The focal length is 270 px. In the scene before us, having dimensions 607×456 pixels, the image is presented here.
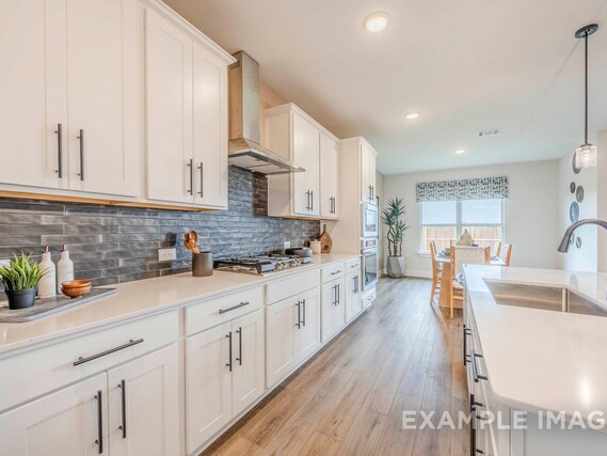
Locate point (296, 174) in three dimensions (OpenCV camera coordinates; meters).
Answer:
(-0.08, -0.56, 2.85)

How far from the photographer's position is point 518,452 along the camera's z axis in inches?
24.4

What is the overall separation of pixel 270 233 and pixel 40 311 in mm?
2082

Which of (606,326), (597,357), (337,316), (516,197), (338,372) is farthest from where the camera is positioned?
(516,197)

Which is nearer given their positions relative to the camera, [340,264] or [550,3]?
[550,3]

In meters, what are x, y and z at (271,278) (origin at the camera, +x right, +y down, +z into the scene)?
(-0.22, 0.35, 1.92)

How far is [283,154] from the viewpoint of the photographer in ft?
9.11

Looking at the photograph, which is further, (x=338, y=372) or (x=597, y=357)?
(x=338, y=372)

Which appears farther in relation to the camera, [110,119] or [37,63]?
[110,119]

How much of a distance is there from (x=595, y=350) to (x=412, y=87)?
2.73 metres

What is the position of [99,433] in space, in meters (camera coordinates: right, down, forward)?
(-0.76, 0.76, 1.03)

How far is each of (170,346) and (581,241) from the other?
21.2 feet

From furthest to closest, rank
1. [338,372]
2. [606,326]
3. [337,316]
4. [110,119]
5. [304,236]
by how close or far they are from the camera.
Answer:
1. [304,236]
2. [337,316]
3. [338,372]
4. [110,119]
5. [606,326]

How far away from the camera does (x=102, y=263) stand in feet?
5.14

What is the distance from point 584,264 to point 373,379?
4.97m

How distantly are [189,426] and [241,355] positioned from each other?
0.42 m

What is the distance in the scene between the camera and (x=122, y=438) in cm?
110

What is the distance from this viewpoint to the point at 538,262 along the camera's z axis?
5875 mm

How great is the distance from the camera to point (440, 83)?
2.73m

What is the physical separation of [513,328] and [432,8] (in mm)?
1994

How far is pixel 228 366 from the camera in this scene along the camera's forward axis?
1.58m

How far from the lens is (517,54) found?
2276 millimetres

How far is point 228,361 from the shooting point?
1576 mm
